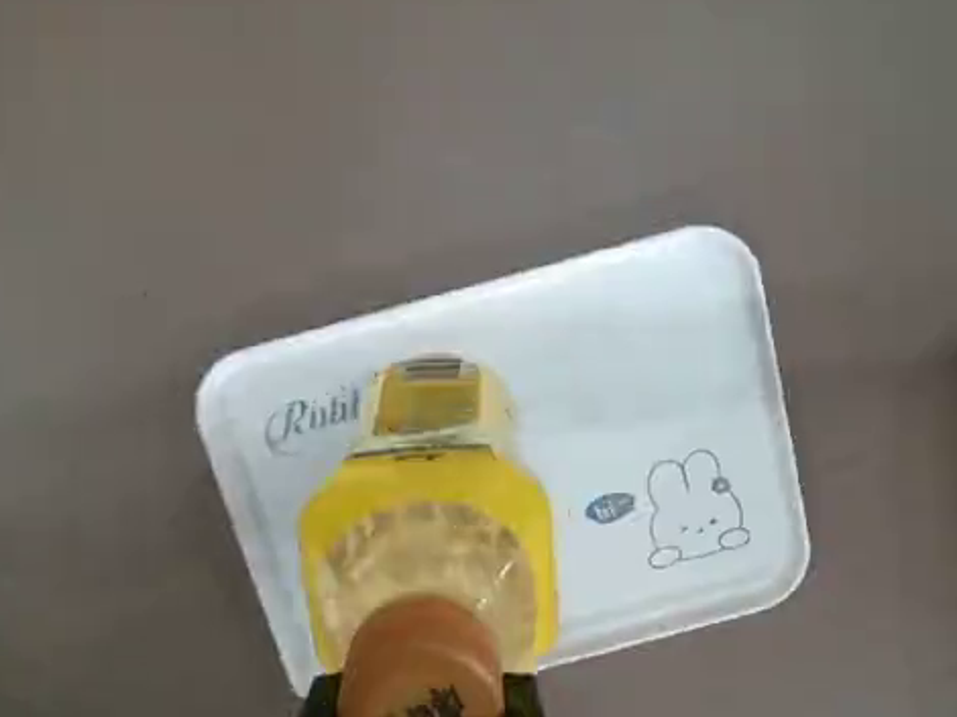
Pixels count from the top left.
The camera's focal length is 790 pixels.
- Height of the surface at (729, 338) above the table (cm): 0
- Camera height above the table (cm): 43
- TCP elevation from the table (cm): 28
